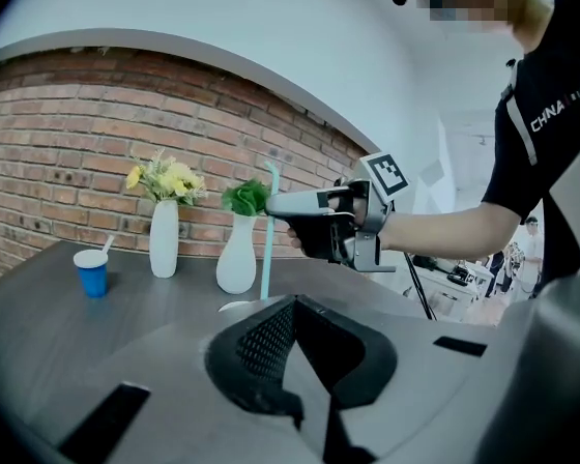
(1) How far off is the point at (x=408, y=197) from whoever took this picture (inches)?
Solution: 42.8 in.
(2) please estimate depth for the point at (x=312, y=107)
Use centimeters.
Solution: 53.1 cm.
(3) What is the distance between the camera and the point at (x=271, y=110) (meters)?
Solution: 0.529 m.
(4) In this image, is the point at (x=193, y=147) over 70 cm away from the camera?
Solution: No.
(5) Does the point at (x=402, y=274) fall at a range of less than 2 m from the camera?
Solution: Yes.
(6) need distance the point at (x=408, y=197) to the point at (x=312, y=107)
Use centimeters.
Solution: 108.5 cm.
